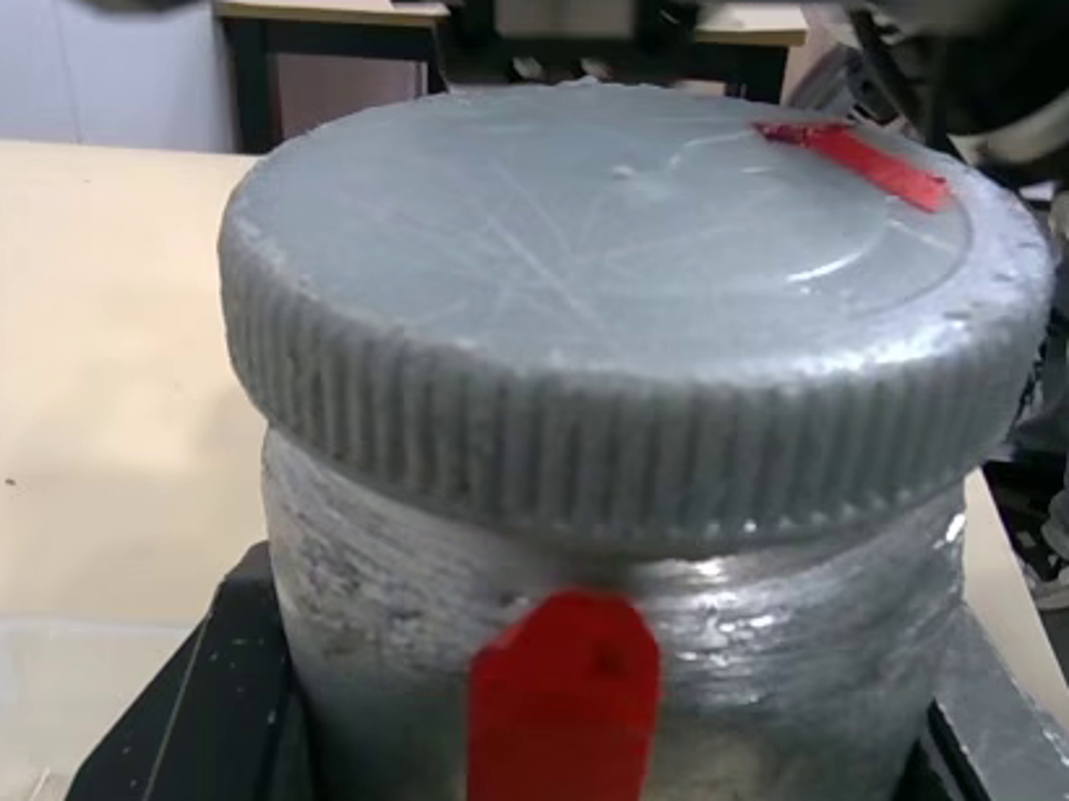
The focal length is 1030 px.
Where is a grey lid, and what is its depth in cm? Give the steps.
Location: (582, 311)
Opposite edges: (223, 242), (1021, 387)
Span in the image = sqrt((1021 - 223)**2 + (387 - 242)**2) = 811 px
Actual span ~ 4.7 cm
Distance = focal length * actual span / span in the image = 1030 * 4.7 / 811 = 6.0 cm
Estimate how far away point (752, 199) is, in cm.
6.6
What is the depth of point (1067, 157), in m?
0.271
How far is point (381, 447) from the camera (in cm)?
5.5
